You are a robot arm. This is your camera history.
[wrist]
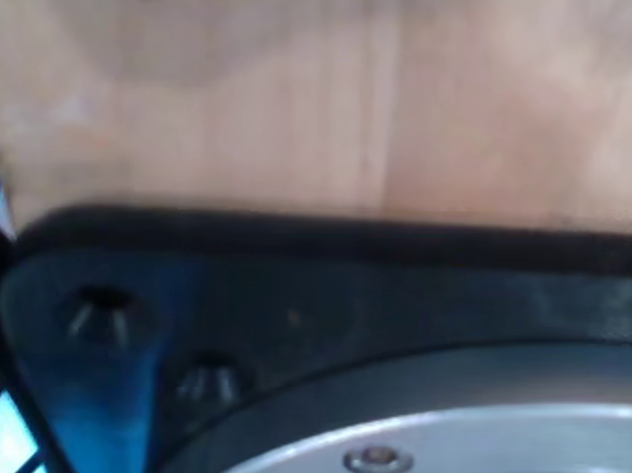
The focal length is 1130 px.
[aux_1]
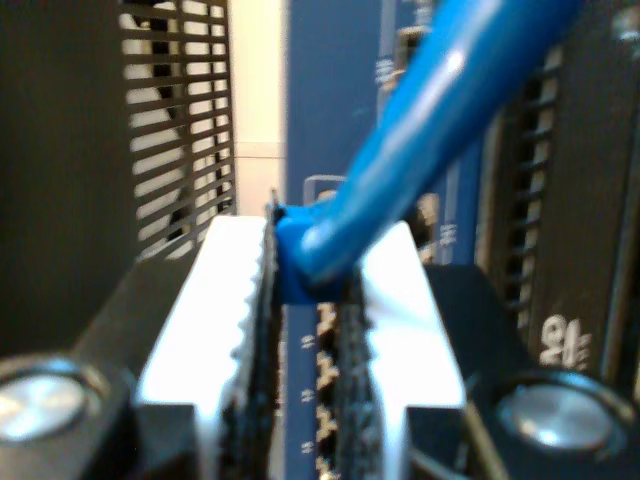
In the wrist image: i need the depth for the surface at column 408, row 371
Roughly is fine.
13 centimetres
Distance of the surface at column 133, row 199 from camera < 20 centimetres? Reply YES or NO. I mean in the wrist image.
YES
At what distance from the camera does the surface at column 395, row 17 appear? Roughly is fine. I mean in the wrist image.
11 centimetres
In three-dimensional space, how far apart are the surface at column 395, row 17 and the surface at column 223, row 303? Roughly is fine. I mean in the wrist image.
5 centimetres
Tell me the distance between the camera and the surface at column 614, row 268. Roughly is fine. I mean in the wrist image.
13 centimetres
